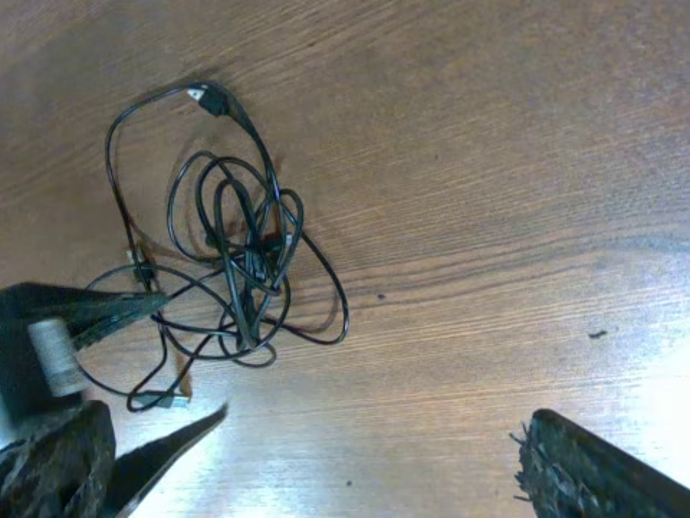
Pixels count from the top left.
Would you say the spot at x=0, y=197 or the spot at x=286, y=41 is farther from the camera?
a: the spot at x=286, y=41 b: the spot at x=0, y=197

b

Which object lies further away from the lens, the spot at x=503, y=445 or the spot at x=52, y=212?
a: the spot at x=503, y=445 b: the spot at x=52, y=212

b

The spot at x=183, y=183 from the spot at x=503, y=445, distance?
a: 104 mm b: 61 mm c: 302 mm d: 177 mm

c

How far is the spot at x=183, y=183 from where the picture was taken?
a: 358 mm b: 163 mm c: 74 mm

a

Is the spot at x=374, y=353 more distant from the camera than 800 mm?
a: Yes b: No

b

